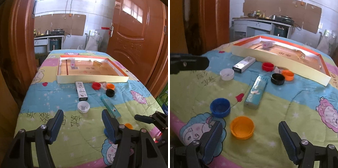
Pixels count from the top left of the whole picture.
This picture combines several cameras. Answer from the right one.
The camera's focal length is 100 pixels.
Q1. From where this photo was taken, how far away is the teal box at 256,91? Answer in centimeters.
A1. 16.4 cm

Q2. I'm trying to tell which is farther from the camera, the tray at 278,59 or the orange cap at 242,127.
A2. the tray

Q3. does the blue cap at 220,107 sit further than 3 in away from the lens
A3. yes

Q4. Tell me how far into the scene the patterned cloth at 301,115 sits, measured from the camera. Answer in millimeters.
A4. 143 mm

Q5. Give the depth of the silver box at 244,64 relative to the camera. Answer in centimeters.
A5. 23.8 cm

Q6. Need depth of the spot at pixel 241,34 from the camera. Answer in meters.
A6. 1.982 m

